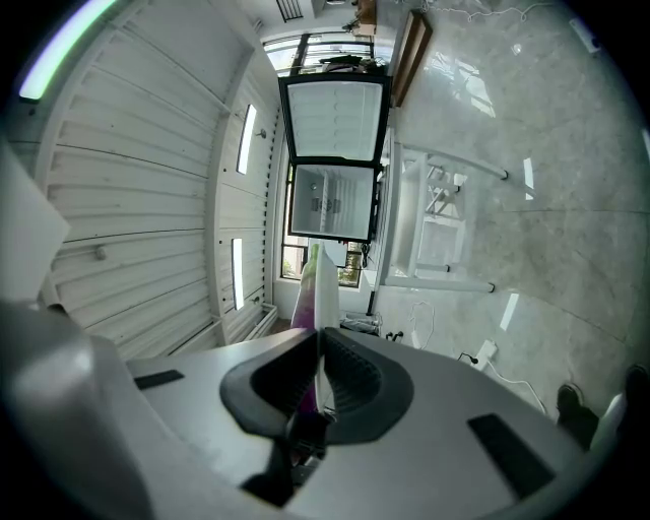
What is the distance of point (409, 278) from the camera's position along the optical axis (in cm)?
72.4

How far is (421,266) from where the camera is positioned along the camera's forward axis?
124.6cm

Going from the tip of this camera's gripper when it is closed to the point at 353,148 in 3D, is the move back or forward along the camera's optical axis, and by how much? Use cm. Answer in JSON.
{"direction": "forward", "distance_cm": 52.4}

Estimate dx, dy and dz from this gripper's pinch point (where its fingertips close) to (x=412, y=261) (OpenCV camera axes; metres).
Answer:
(0.479, -0.035, 0.644)

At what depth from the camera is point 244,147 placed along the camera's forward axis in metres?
1.865

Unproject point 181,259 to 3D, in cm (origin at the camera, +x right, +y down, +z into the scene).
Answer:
(-180.5, 1.6, 153.3)

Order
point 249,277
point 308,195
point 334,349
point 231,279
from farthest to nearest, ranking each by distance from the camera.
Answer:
1. point 249,277
2. point 231,279
3. point 308,195
4. point 334,349

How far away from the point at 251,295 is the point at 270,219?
188.7cm

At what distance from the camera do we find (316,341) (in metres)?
0.099

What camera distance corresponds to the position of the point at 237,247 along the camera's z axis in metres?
2.186

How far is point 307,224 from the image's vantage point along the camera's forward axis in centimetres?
101.4

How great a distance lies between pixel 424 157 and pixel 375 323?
3.253 meters

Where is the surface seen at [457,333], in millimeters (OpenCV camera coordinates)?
(1023, 579, 888)

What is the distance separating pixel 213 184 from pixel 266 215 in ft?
6.264

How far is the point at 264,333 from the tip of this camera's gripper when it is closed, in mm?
4014

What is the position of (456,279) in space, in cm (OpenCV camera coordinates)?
(108.0, 17.6, 102.0)

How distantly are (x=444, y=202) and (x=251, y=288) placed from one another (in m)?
3.803

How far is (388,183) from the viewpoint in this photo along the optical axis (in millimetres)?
631

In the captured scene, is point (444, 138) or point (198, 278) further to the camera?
point (198, 278)

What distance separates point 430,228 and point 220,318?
3189 mm

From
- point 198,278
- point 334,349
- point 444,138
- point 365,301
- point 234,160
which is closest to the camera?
point 334,349

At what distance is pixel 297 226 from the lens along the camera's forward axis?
87.8 centimetres

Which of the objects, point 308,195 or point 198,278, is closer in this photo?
point 308,195

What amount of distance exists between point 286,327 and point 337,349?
417.8cm

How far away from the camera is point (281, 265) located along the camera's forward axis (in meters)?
4.262

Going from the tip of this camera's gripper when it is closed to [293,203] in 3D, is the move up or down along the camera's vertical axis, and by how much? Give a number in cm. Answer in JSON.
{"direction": "up", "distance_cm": 35.3}

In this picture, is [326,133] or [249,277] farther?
[249,277]
